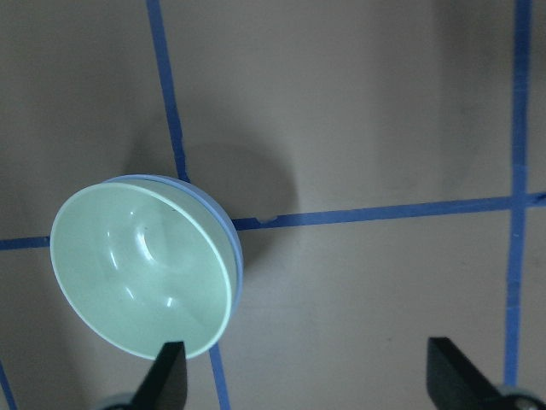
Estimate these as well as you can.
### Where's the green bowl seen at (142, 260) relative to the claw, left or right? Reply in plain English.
Left, judging by the image.

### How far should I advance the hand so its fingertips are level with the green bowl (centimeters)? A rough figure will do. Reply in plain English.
15 cm ahead.

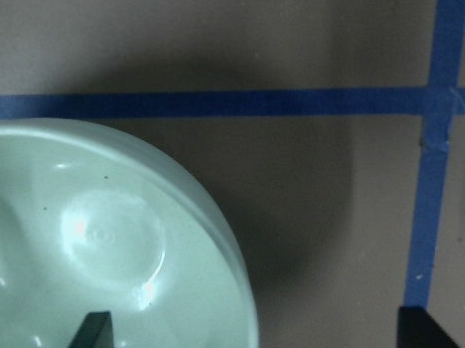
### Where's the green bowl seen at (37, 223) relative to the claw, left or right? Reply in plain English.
Left, judging by the image.

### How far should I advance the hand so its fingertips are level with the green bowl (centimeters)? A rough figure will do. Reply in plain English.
4 cm ahead.

